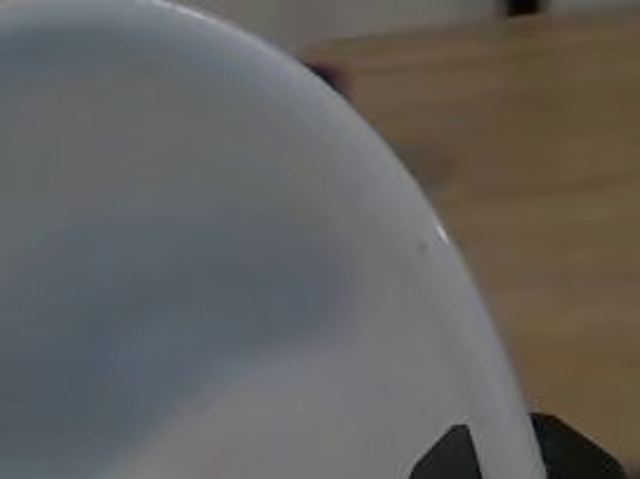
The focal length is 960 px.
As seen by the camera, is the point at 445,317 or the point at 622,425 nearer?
the point at 445,317

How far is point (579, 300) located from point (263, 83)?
0.934ft

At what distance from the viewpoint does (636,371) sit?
0.307 meters

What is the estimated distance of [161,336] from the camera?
0.134 meters

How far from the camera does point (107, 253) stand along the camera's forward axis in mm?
132

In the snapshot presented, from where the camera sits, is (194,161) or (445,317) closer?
(445,317)

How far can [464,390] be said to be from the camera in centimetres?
7.9

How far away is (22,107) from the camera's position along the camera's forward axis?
0.120 metres

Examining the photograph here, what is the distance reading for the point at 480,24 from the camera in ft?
2.834

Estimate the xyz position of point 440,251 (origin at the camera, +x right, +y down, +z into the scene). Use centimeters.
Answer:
(1.0, 0.1, 8.1)

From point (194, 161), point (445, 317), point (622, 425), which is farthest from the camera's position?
point (622, 425)

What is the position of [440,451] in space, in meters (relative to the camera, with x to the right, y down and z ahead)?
(0.011, 0.018, 0.082)

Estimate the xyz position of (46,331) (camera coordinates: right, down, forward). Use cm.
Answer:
(-3.9, 1.3, 14.0)

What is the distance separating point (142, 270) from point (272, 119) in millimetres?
42

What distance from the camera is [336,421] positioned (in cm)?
11.5

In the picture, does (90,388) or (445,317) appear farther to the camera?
(90,388)

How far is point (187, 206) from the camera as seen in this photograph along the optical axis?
0.121 m

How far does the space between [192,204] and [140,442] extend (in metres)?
0.038

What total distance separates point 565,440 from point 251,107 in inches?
1.77

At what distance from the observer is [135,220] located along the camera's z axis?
127mm

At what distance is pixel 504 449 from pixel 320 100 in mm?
35

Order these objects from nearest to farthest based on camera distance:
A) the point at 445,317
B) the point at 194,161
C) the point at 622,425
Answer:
the point at 445,317, the point at 194,161, the point at 622,425

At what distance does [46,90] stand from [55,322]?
3.6 cm
